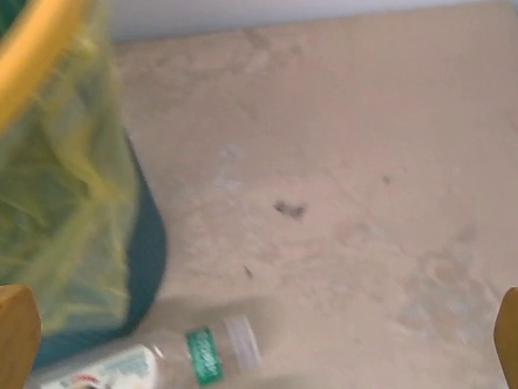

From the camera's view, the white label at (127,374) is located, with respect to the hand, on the left.
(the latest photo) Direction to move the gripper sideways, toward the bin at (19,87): left.
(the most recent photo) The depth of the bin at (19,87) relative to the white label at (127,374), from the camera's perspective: closer.
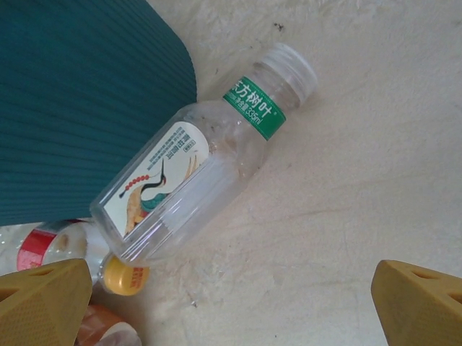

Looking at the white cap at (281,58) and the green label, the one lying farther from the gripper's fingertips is the white cap.
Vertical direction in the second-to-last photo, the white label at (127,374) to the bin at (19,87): up.
